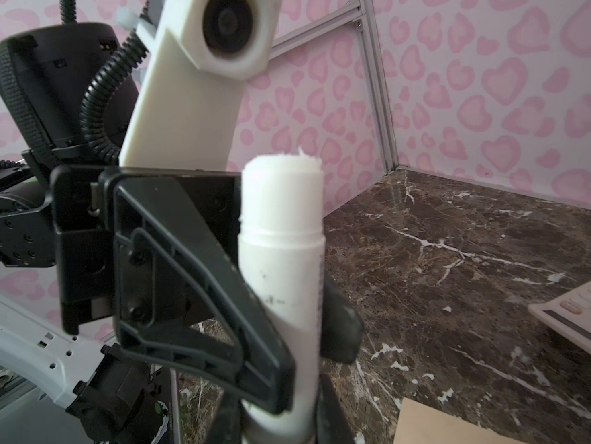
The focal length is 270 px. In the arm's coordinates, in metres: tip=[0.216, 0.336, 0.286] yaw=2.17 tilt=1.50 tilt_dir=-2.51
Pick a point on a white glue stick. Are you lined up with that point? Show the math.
White glue stick: at (281, 243)
Spot straight below the gripper: (271, 371)
Gap right in the image ≈ 0.022 m
Gap up in the image ≈ -0.001 m
Image right, in the arm's axes = (cos(yaw), sin(yaw)) = (cos(2.17), sin(2.17)) = (-0.564, 0.826)
Image up, in the arm's axes = (-sin(yaw), cos(yaw)) = (-0.826, -0.564)
Move = gap right · image right + gap up · image up = 0.022 · (-0.564, 0.826) + (-0.001) · (-0.826, -0.564) = (-0.012, 0.019) m
Target = tip + move = (0.216, 0.336) + (-0.012, 0.019) = (0.204, 0.355) m
Length of the move = √((-0.012)² + 0.019²) = 0.022 m
Lined up (within 0.02 m)? 0.022 ≥ 0.02, so no
